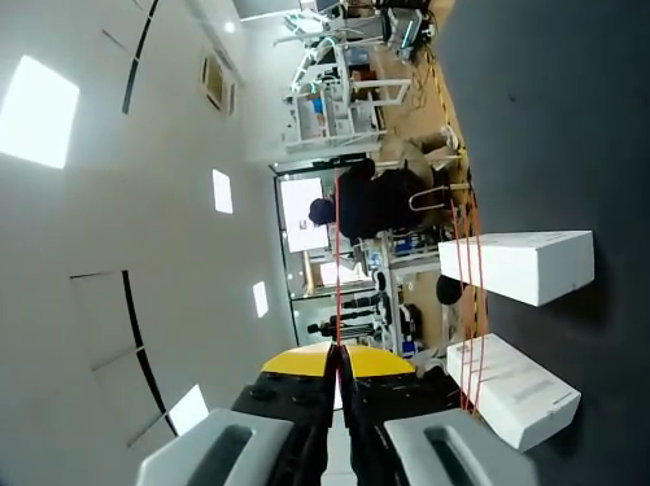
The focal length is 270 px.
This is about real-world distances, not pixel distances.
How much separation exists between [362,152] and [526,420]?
538.1cm

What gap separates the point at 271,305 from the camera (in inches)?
217.98

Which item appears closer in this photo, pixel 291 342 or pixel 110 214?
pixel 110 214

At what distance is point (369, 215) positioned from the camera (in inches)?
64.34

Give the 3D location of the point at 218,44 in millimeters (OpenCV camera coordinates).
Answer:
(-1729, -3061, 3214)

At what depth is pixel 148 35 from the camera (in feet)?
5.44

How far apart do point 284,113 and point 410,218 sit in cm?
394.1

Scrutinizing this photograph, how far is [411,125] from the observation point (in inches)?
114.66

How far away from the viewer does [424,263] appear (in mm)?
1994

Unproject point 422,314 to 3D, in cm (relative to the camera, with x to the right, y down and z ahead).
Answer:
(139.3, 104.9, 369.5)

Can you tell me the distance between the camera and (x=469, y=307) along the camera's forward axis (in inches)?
84.69

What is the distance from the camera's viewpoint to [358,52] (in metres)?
4.28

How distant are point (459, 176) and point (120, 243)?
2.73 metres

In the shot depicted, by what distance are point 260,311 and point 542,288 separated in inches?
192.20

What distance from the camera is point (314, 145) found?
473.4 cm

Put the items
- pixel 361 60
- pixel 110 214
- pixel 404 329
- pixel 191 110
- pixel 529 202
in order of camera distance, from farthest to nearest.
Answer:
pixel 361 60
pixel 404 329
pixel 191 110
pixel 110 214
pixel 529 202

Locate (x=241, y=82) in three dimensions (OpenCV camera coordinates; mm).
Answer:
(-1655, -3075, 4461)

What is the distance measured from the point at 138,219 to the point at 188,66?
6.942 ft

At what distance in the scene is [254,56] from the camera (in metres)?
4.52

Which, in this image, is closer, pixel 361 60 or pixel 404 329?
pixel 404 329

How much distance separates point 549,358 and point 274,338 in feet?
18.15

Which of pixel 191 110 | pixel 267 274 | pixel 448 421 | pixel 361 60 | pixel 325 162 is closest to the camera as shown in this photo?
pixel 448 421

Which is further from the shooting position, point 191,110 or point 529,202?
point 191,110
